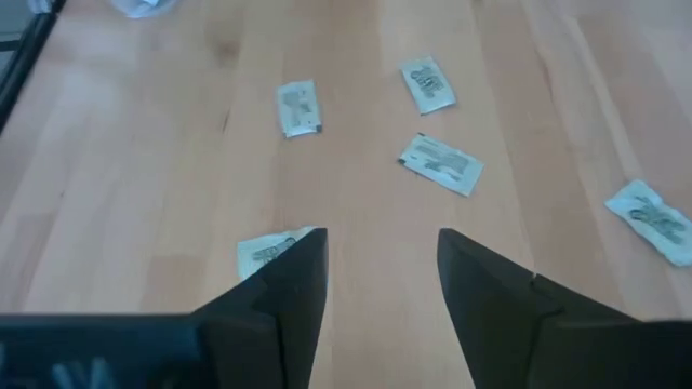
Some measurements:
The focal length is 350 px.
<question>Tell me the distance between the camera and point <329, 289>. Reply in plain English.</question>
<answer>Point <329, 289> appears at a camera distance of 249 millimetres.</answer>
<question>How far back from the lens is point <478, 373>? Reply in plain English.</question>
<answer>Along the camera's viewing axis, point <478, 373> is 80 millimetres out.</answer>
<question>how far away is point <600, 228> from the camera in this shot
Reply in plain English.</question>
<answer>Measured from the camera, point <600, 228> is 247 millimetres away.</answer>
<question>Find the distance between point <144, 232> and the camera. Reply in plain English.</question>
<answer>The picture puts point <144, 232> at a depth of 282 millimetres.</answer>
<question>Please estimate how far point <181, 66> lies from point <478, 373>. Reply in plain English.</question>
<answer>The distance from point <181, 66> to point <478, 373> is 385 millimetres.</answer>
